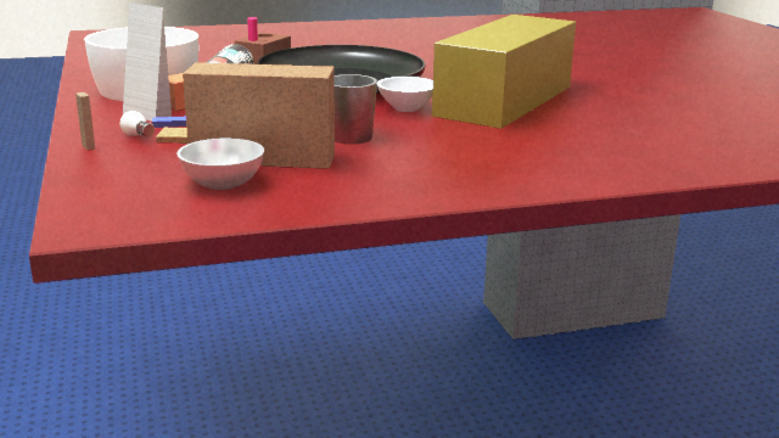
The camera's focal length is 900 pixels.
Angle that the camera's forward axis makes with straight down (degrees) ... 67
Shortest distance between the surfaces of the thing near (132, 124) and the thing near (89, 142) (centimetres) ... 4.2
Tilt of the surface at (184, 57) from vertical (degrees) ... 5
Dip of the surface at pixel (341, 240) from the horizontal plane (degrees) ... 90
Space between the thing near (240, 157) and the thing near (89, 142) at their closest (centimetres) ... 15.3
